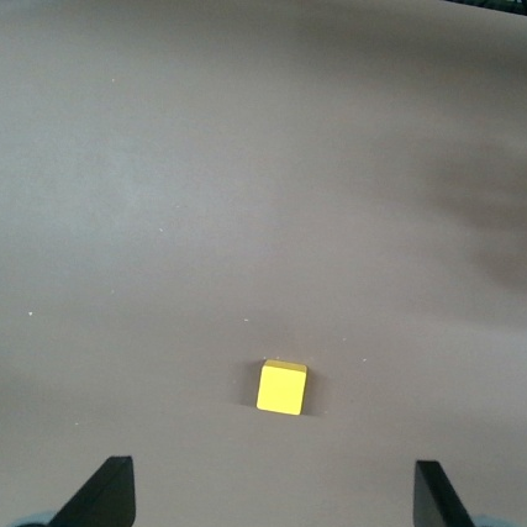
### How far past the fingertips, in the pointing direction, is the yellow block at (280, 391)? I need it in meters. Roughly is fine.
about 0.36 m

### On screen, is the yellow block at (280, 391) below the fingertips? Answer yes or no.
no

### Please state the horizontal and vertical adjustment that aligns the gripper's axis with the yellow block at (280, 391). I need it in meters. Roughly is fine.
0.02 m to the left and 0.09 m down

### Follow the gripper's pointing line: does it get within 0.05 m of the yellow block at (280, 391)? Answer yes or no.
no

